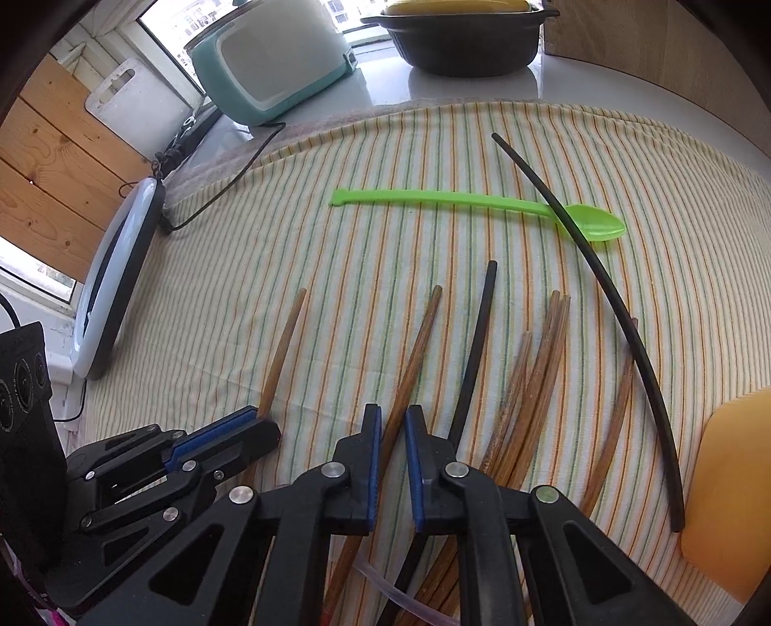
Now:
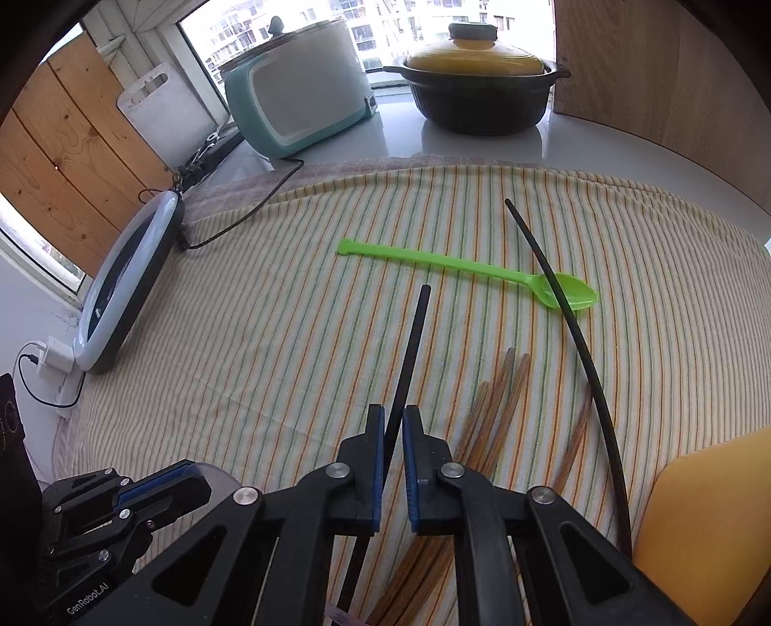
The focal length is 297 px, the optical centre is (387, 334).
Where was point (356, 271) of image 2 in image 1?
[354, 220]
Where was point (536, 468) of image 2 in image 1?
[583, 425]
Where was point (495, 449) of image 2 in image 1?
[537, 405]
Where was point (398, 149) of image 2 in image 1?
[385, 99]
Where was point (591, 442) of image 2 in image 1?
[638, 391]
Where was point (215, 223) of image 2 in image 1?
[198, 199]
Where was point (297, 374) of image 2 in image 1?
[298, 343]
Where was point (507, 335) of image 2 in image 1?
[535, 274]
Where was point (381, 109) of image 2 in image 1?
[362, 66]
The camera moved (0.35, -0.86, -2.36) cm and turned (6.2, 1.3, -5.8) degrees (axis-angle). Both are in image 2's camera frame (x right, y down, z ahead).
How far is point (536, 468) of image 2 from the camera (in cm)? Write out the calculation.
Same point in image 1: (583, 425)
Lens distortion: too large to triangulate
Depth ≈ 12.4 cm
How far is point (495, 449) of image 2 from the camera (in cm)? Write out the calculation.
Same point in image 1: (537, 405)
Lens distortion: too large to triangulate
Depth ≈ 13.1 cm
